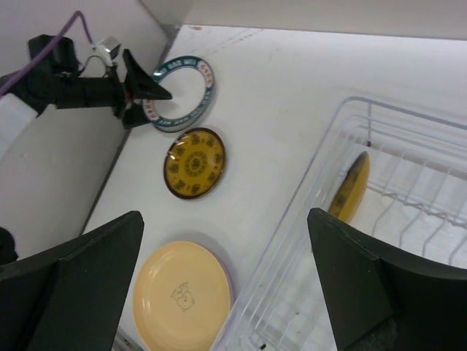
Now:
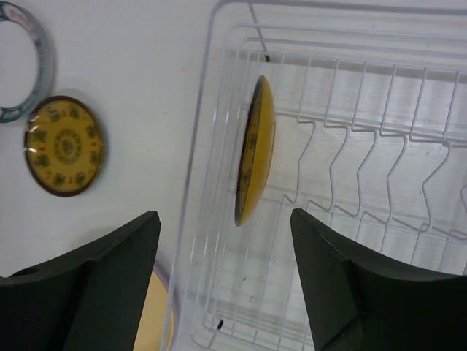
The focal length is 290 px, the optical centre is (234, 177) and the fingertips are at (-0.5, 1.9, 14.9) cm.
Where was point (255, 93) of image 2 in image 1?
[354, 163]
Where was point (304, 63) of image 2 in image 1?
[398, 155]
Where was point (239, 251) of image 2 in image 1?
[301, 287]
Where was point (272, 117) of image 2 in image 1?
[365, 184]
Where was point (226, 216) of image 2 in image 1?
[300, 252]
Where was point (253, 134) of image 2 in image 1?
[342, 195]
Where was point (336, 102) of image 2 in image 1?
[417, 190]
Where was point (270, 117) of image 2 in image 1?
[363, 183]
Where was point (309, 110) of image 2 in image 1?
[393, 189]
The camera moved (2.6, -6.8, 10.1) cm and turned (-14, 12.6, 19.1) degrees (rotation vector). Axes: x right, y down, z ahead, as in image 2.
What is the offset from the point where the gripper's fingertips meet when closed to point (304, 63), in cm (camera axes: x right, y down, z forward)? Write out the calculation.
Same point in image 1: (398, 155)
Lens distortion: small
Corrected for the turn = (398, 155) rotated by (14, -12.6, -19.1) degrees = (304, 45)
Parallax in y = 45 - 63 = -18 px
Pixels from centre = 45 - 177 = -132 px
Depth = (focal length · move down - pixels from centre · move ahead) / parallax = (290 · (-6.8) - (-132) · 10.1) / (-18) = (-1972 - (-1333.2)) / (-18) = -638.8 / (-18) = 35.5 cm
Right of the camera = (x - centre x) · depth / focal length = (304 - 234) · 35.5 / 290 = 8.6 cm
Down from the camera = (y - centre y) · depth / focal length = (63 - 177) · 35.5 / 290 = -14.0 cm
From the fingertips = (right, down, depth) - fingertips = (8.6, -14.0, 35.5) - (-0.5, 1.9, 14.9) = (9.1, -15.9, 20.6) cm
Between the fingers? no
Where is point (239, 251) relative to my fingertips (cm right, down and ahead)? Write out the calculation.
Same point in image 1: (301, 287)
Lens distortion: small
Corrected for the turn = (301, 287) rotated by (14, -12.6, -19.1) degrees = (253, 195)
Parallax in y = 195 - 251 = -56 px
Pixels from centre = 195 - 177 = 18 px
Depth = (focal length · move down - pixels from centre · move ahead) / parallax = (290 · (-6.8) - 18 · 10.1) / (-56) = (-1972 - 181.8) / (-56) = -2153.8 / (-56) = 38.5 cm
Right of the camera = (x - centre x) · depth / focal length = (239 - 234) · 38.5 / 290 = 0.7 cm
Down from the camera = (y - centre y) · depth / focal length = (251 - 177) · 38.5 / 290 = 9.8 cm
From the fingertips = (right, down, depth) - fingertips = (0.7, 9.8, 38.5) - (-0.5, 1.9, 14.9) = (1.2, 7.9, 23.6) cm
Between the fingers? no
